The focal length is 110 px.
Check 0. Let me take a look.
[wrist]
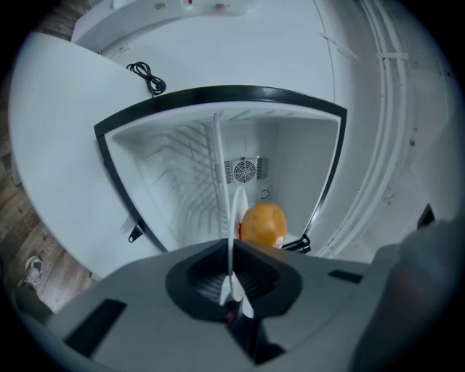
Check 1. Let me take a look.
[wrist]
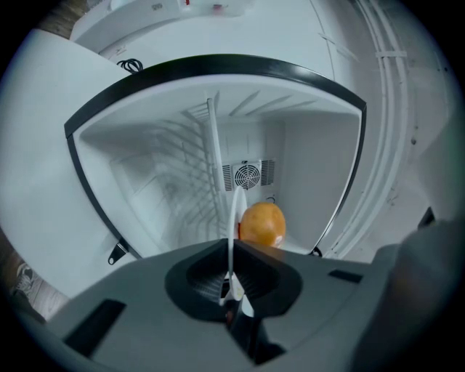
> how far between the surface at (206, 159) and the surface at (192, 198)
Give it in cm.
13cm
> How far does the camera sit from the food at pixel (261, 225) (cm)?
14cm
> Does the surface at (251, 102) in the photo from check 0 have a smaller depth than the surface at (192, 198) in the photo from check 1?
yes
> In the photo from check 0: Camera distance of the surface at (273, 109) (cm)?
13cm
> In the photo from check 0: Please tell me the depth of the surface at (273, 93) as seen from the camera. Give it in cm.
12cm
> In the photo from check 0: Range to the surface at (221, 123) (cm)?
31cm
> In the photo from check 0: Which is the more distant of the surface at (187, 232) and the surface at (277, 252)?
the surface at (187, 232)
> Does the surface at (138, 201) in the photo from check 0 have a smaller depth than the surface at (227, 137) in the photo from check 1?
yes
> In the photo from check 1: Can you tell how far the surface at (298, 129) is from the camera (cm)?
25cm
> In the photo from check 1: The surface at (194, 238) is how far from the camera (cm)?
35cm
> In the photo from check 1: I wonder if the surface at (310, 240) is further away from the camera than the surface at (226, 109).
yes
